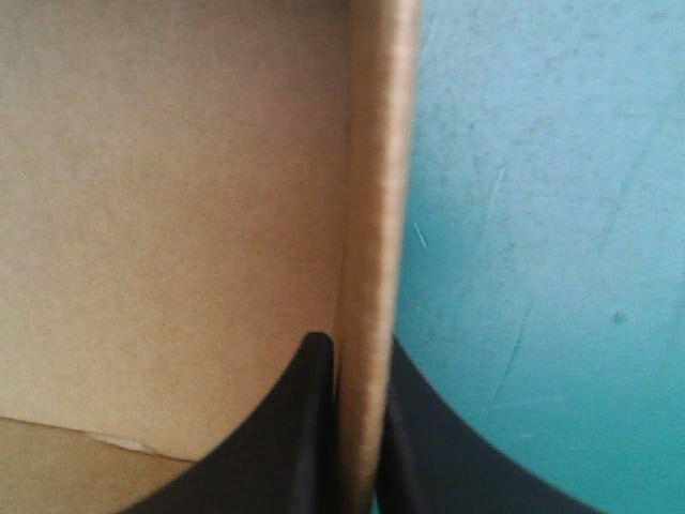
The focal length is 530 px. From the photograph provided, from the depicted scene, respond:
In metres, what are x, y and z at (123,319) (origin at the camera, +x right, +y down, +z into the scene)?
(-0.076, 0.031, 0.186)

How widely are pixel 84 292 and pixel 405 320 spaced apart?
115 millimetres

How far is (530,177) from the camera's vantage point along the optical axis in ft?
0.61

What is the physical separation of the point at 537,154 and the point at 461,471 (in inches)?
5.47

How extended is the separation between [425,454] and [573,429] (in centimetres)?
15.7

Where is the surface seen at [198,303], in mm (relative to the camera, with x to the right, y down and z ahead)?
(-49, 25, 182)

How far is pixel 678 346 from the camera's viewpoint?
0.636 ft

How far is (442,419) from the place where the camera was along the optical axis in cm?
8.3

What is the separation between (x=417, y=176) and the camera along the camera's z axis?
187mm

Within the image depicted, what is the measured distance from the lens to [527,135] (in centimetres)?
18.3

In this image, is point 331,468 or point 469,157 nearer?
point 331,468

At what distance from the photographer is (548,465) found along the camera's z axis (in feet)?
0.67

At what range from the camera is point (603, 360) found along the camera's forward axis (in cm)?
19.7

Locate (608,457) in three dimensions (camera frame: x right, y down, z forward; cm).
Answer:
(10.2, 8.6, 20.4)

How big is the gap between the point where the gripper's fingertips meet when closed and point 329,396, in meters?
0.02

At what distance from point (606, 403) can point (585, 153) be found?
0.307 feet

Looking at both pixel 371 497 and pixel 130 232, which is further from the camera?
pixel 130 232

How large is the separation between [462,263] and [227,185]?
0.289 ft

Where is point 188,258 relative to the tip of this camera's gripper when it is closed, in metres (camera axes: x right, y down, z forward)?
(-0.052, -0.023, 0.055)

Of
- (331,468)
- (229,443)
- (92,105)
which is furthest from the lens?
(92,105)

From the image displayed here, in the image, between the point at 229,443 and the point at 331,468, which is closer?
the point at 229,443

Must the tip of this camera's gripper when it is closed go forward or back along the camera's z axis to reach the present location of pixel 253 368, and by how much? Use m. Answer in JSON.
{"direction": "forward", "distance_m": 0.063}

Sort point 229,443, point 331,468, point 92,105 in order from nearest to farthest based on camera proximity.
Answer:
point 229,443 → point 331,468 → point 92,105

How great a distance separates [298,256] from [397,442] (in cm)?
10.2

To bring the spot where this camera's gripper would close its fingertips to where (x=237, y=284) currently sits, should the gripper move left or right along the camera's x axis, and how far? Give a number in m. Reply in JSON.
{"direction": "left", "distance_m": 0.036}

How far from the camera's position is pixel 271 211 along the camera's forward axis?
172 mm

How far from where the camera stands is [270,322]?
7.12 inches
